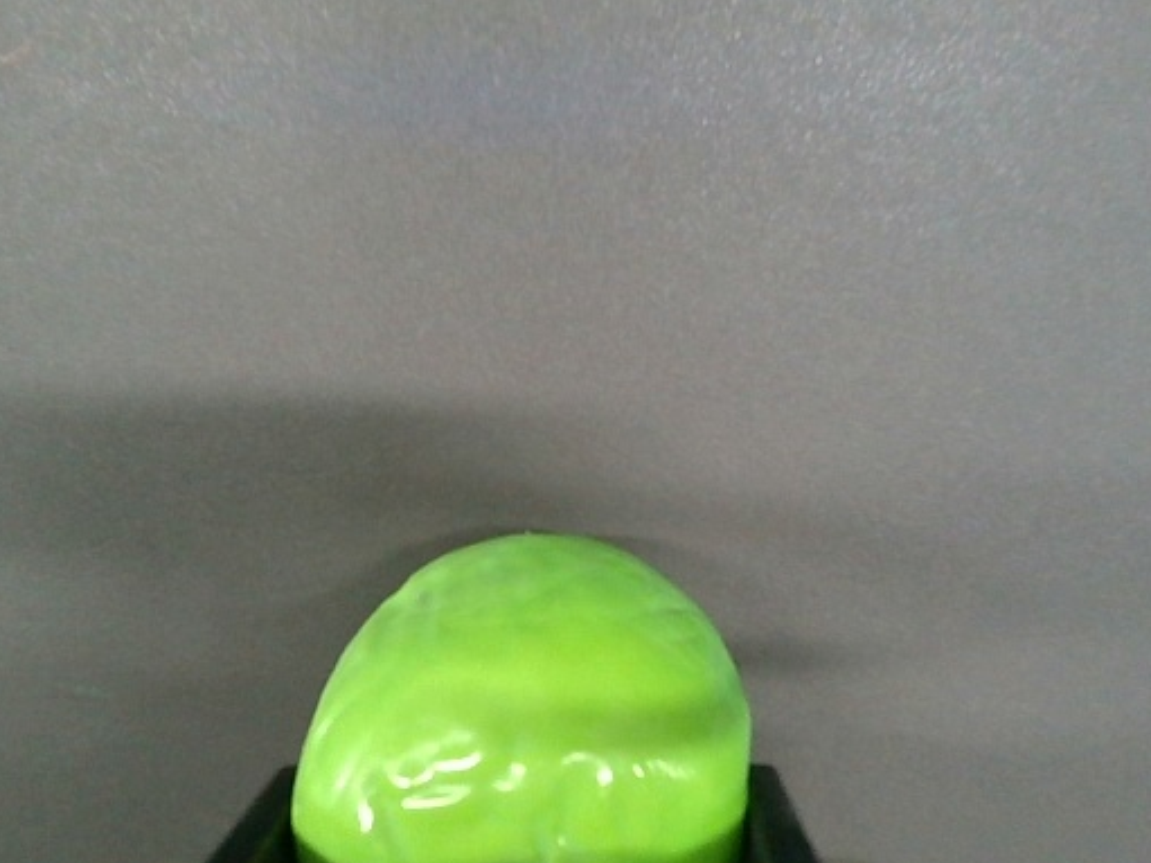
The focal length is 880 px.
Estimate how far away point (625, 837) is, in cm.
12.2
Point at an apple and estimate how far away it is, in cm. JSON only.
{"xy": [519, 805], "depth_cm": 12.0}
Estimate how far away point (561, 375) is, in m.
0.17
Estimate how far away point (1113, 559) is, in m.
0.18
